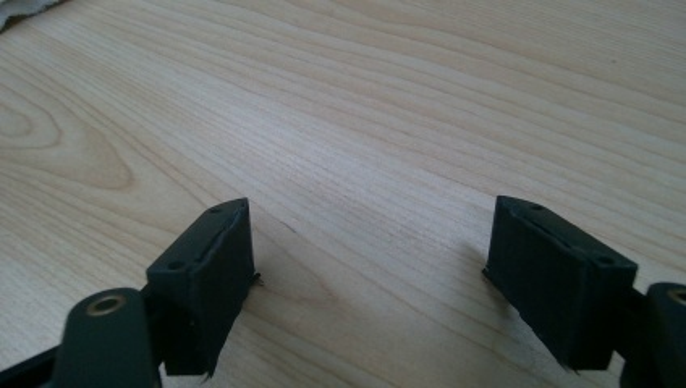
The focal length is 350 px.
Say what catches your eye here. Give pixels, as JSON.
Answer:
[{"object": "cloth", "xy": [25, 8]}]

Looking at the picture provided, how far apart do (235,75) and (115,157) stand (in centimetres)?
5.7

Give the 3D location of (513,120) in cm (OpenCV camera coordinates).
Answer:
(6.7, -2.9, 13.6)

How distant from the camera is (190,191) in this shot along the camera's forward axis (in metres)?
0.120

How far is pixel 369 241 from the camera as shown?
0.366ft

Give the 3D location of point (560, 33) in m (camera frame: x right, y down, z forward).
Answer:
(0.102, -0.075, 0.162)

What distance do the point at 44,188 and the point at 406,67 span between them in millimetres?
144

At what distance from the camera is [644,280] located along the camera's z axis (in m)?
0.106

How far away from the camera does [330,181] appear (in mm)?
122

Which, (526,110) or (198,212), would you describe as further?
(526,110)

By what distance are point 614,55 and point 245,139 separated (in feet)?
0.538

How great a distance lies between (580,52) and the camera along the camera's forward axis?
0.511 feet

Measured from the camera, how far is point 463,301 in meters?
0.102

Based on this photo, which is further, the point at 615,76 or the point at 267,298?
the point at 615,76

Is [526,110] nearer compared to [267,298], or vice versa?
[267,298]

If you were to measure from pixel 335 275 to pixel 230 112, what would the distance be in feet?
0.255

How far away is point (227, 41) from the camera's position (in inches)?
6.28

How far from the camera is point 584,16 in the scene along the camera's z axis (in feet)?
0.552
